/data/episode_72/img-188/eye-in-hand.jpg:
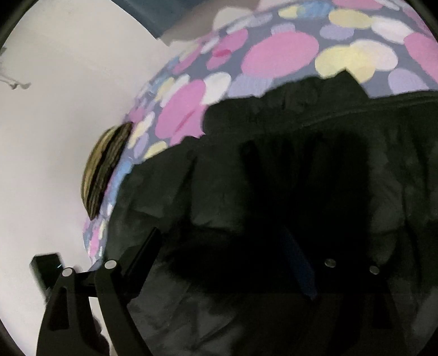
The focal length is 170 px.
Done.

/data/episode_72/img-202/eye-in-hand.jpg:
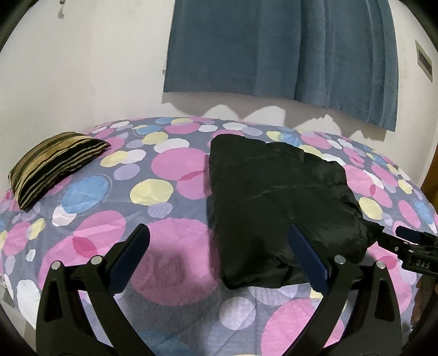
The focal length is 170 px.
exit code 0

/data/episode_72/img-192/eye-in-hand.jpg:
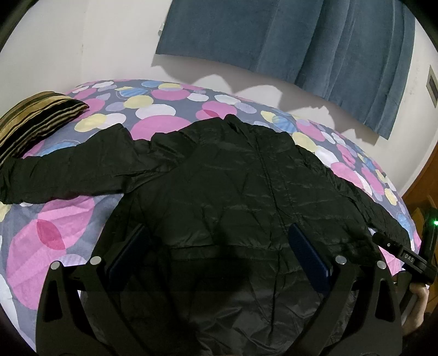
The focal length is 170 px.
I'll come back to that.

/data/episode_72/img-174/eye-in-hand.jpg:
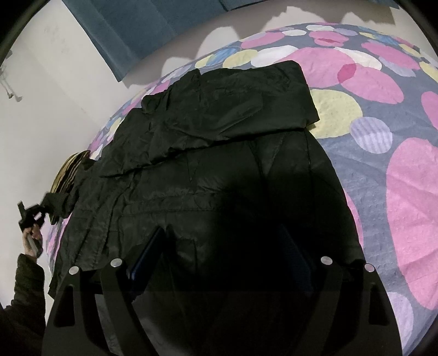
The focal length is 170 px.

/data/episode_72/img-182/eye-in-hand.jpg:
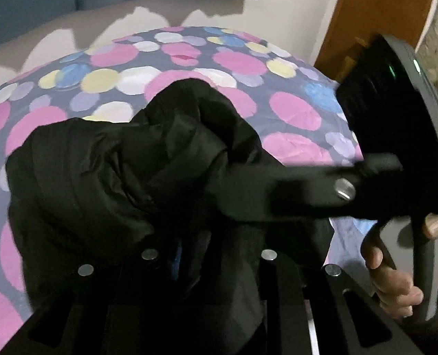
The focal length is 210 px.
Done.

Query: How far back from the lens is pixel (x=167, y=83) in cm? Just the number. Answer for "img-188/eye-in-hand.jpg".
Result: 51
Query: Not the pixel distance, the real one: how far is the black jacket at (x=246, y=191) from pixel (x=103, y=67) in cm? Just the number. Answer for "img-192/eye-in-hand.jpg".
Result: 99
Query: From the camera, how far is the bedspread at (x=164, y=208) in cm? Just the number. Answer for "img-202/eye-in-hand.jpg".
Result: 31
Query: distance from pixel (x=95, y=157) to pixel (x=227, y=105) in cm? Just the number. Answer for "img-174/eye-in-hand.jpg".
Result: 61
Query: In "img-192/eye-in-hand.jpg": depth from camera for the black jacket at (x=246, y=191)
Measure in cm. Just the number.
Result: 28
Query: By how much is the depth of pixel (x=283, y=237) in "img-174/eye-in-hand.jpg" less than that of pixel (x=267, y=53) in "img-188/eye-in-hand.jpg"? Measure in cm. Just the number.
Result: 16
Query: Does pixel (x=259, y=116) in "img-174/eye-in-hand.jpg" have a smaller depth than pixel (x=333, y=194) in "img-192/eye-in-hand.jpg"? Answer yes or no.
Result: yes
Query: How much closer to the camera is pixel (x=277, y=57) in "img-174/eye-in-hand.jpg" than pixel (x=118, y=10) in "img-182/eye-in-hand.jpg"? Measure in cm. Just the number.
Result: 27
